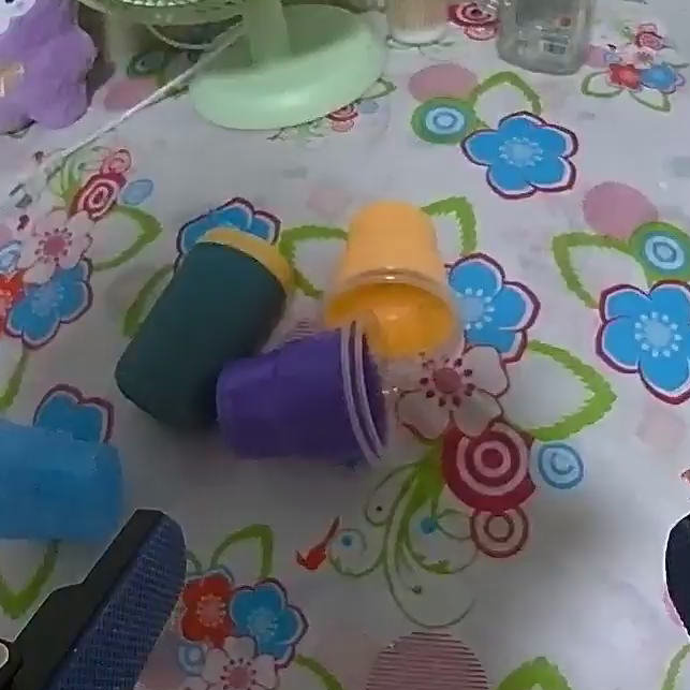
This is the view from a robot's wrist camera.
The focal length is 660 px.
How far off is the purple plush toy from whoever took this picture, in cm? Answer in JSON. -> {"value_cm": 46.5}
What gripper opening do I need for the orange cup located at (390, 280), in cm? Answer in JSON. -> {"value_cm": 6.2}
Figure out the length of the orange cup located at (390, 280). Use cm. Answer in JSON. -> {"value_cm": 8.8}
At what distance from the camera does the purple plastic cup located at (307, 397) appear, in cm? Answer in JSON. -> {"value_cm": 30.2}
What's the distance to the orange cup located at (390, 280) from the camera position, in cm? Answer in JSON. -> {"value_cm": 32.3}
